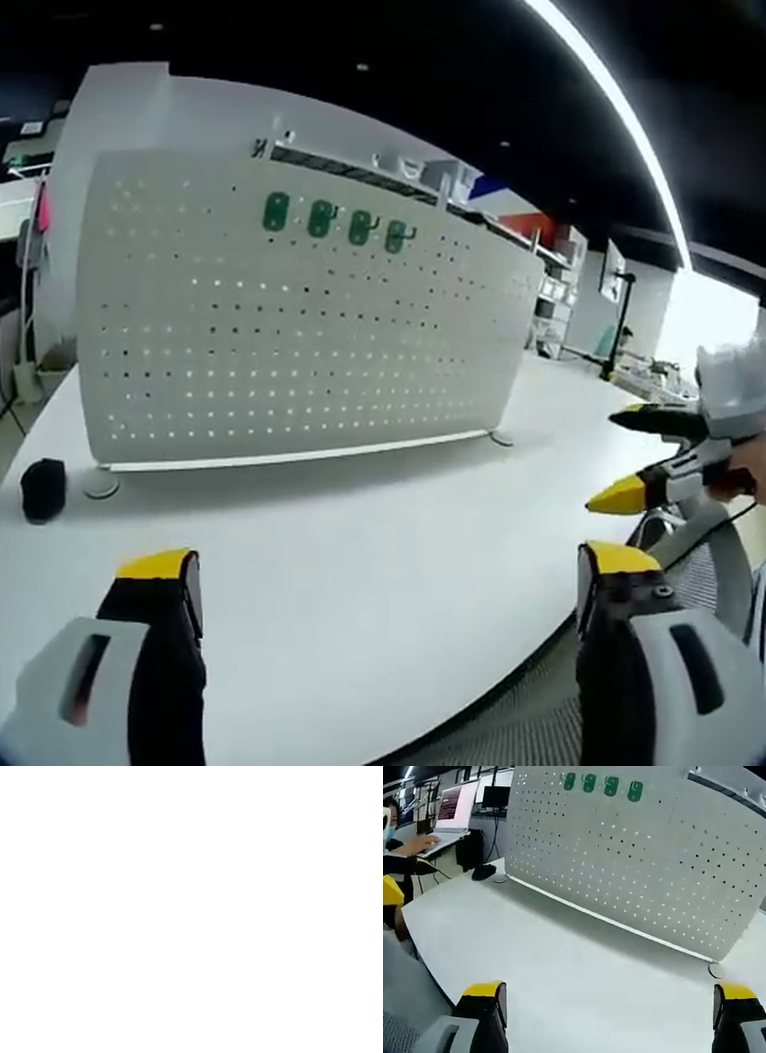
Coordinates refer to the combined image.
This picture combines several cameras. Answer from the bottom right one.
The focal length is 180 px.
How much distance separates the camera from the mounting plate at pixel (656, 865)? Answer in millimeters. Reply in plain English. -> Measured from the camera, the mounting plate at pixel (656, 865) is 318 mm away.
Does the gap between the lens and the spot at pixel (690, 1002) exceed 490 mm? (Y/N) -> N
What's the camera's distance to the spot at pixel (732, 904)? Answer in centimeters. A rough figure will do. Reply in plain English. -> The spot at pixel (732, 904) is at a depth of 26 cm.
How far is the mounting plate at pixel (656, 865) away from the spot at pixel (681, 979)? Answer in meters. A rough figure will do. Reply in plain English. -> The straight-line distance between the mounting plate at pixel (656, 865) and the spot at pixel (681, 979) is 0.25 m.
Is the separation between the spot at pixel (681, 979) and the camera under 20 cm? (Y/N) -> N
